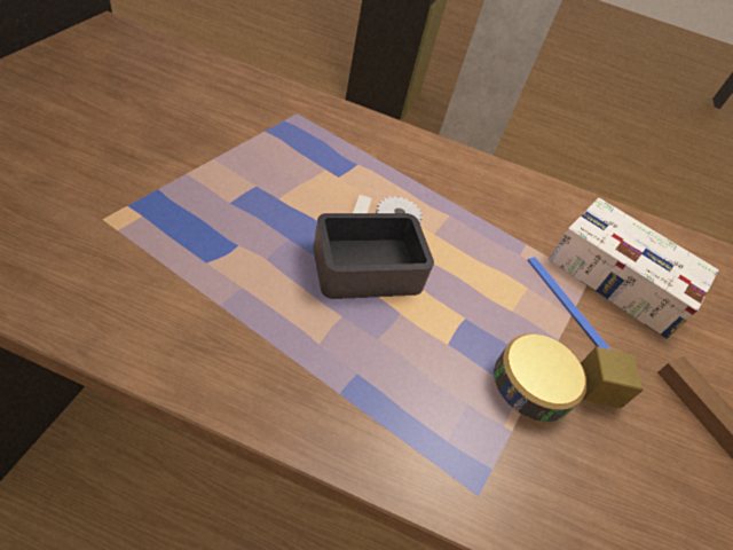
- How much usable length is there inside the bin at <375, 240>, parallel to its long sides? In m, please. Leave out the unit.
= 0.103
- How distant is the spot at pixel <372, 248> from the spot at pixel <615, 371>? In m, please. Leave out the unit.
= 0.288
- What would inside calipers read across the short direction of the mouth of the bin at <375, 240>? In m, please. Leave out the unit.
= 0.072
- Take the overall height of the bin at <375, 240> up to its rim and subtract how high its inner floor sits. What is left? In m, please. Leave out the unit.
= 0.037
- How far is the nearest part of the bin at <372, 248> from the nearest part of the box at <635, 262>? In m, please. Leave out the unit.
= 0.184
